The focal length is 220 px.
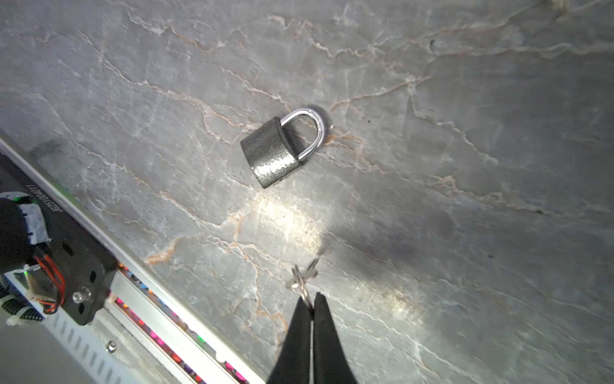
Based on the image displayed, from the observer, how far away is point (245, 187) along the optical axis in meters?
0.148

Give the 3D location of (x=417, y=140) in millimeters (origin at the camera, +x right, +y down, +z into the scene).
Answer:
(59, -23, 118)

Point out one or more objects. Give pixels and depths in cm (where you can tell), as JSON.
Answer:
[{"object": "grey padlock", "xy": [272, 156], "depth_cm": 12.8}, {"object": "small silver key", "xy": [304, 274]}]

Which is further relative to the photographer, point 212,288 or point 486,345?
point 212,288

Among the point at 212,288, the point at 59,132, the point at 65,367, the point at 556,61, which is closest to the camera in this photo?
the point at 556,61

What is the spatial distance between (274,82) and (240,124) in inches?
1.36

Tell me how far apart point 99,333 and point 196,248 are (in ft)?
0.456

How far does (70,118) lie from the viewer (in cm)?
18.9

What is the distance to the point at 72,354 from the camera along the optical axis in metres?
0.211

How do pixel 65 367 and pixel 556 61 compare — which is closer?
pixel 556 61

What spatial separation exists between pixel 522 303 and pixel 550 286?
1.5cm

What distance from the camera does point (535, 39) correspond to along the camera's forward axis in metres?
0.102

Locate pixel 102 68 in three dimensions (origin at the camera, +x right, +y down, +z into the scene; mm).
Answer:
(-169, -88, 174)

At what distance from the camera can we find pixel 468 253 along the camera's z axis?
0.116 meters

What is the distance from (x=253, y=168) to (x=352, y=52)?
0.085 metres

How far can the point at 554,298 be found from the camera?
0.354 ft

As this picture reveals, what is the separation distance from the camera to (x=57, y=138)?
0.641 ft

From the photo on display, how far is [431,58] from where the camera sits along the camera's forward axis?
113mm
